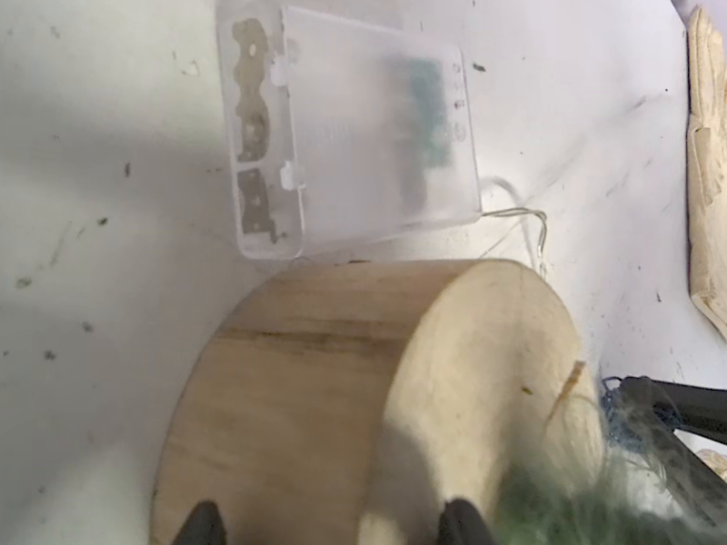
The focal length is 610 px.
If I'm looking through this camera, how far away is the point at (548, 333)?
approximately 0.134 metres

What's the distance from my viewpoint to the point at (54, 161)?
approximately 0.101 metres

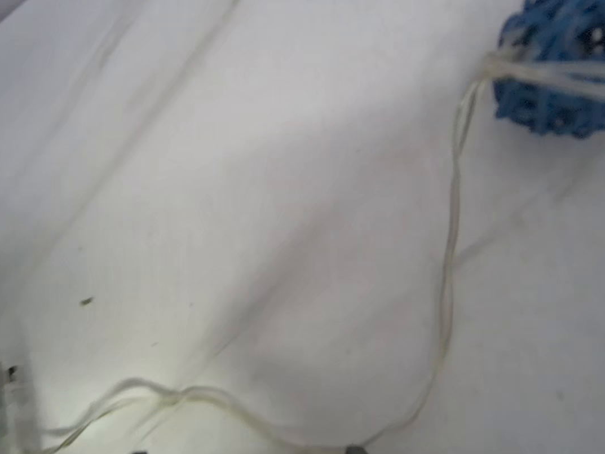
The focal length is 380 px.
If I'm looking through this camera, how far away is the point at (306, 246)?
approximately 0.118 metres

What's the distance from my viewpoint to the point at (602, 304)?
approximately 0.092 metres

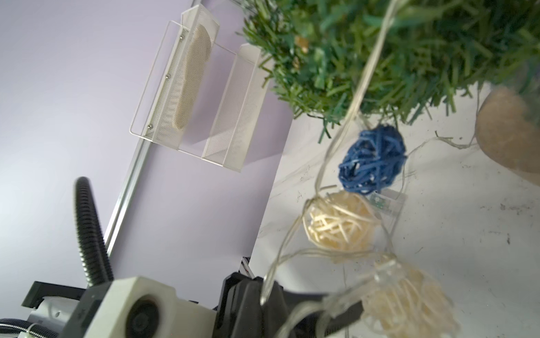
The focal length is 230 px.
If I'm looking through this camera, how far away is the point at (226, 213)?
approximately 0.726 metres

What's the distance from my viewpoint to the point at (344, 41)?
approximately 0.079 metres

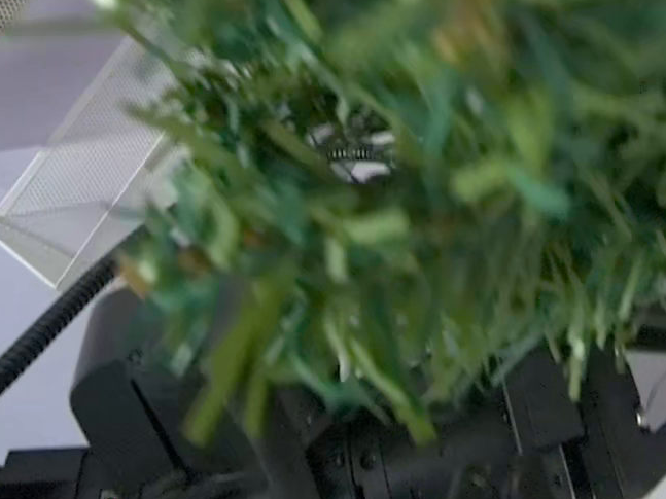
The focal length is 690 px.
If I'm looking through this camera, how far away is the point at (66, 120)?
approximately 0.621 metres

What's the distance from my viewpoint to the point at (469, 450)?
approximately 0.247 metres

